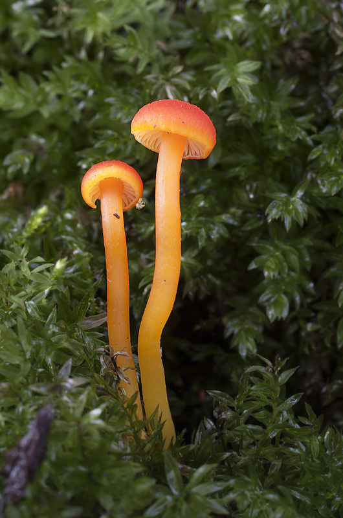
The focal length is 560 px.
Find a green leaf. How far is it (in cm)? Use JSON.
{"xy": [173, 474], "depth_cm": 7.4}
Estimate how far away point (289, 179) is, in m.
0.124
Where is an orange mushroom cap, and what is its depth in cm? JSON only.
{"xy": [175, 124], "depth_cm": 8.4}
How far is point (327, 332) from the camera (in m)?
0.119
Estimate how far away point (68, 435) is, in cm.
7.1
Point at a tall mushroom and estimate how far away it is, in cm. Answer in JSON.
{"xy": [170, 146], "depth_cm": 9.1}
